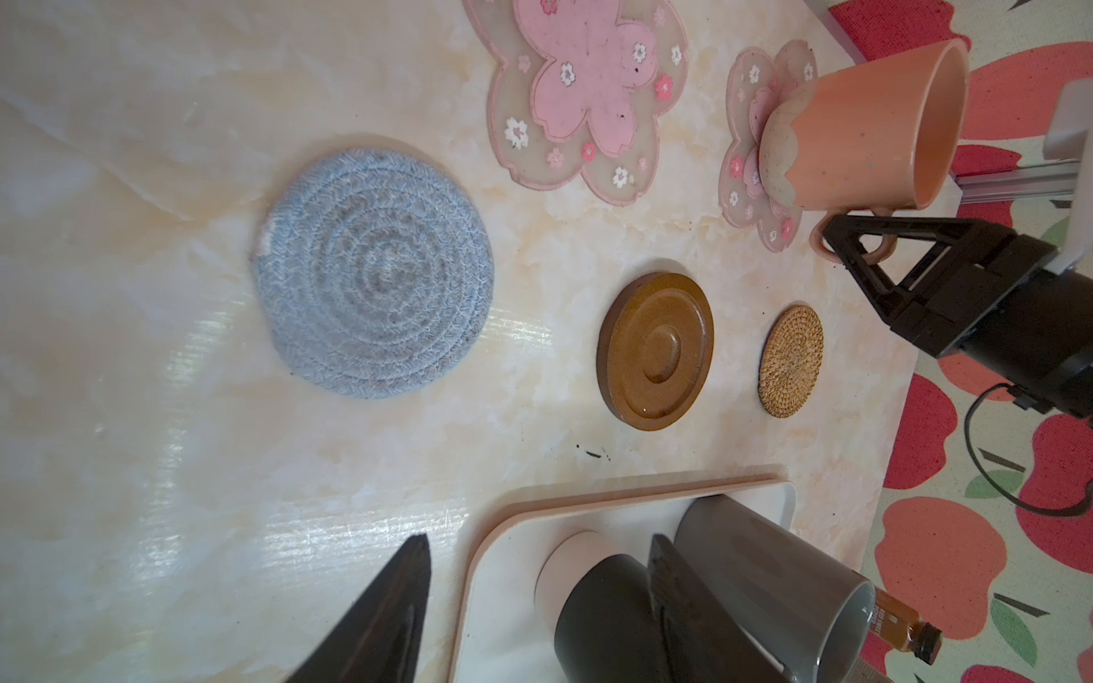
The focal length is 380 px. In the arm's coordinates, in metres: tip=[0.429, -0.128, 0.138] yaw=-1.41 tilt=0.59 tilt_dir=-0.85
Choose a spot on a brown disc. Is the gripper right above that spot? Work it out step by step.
Brown disc: pixel (654, 354)
Spot straight below the gripper: (414, 401)
Gap right in the image ≈ 0.169 m
Gap up in the image ≈ 0.007 m
Image right, in the arm's axes = (cos(yaw), sin(yaw)) = (cos(-1.41), sin(-1.41)) = (0.160, -0.987)
Image up, in the arm's axes = (-sin(yaw), cos(yaw)) = (0.987, 0.160)
Move = gap right × image right + gap up × image up = 0.169 × (0.160, -0.987) + 0.007 × (0.987, 0.160) = (0.034, -0.166) m
Target = tip + move = (0.429, -0.128) + (0.034, -0.166) = (0.463, -0.294) m
Distance to move = √(0.034² + (-0.166)²) = 0.169 m
Lined up (within 0.02 m)? 0.169 ≥ 0.02, so no
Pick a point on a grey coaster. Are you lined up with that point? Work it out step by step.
Grey coaster: pixel (373, 259)
Spot straight below the gripper: (414, 401)
Gap right in the image ≈ -0.017 m
Gap up in the image ≈ 0.069 m
Image right, in the arm's axes = (cos(yaw), sin(yaw)) = (cos(-1.41), sin(-1.41)) = (0.160, -0.987)
Image up, in the arm's axes = (-sin(yaw), cos(yaw)) = (0.987, 0.160)
Move = gap right × image right + gap up × image up = -0.017 × (0.160, -0.987) + 0.069 × (0.987, 0.160) = (0.065, 0.028) m
Target = tip + move = (0.429, -0.128) + (0.065, 0.028) = (0.494, -0.100) m
Distance to move = √(0.065² + 0.028²) = 0.071 m
Lined up (within 0.02 m)? 0.071 ≥ 0.02, so no
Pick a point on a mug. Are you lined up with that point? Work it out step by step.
Mug: pixel (859, 140)
Spot straight below the gripper: (414, 401)
Gap right in the image ≈ 0.258 m
Gap up in the image ≈ 0.139 m
Image right, in the arm's axes = (cos(yaw), sin(yaw)) = (cos(-1.41), sin(-1.41)) = (0.160, -0.987)
Image up, in the arm's axes = (-sin(yaw), cos(yaw)) = (0.987, 0.160)
Move = gap right × image right + gap up × image up = 0.258 × (0.160, -0.987) + 0.139 × (0.987, 0.160) = (0.178, -0.232) m
Target = tip + move = (0.429, -0.128) + (0.178, -0.232) = (0.607, -0.360) m
Distance to move = √(0.178² + (-0.232)²) = 0.292 m
Lined up (within 0.02 m)? 0.292 ≥ 0.02, so no
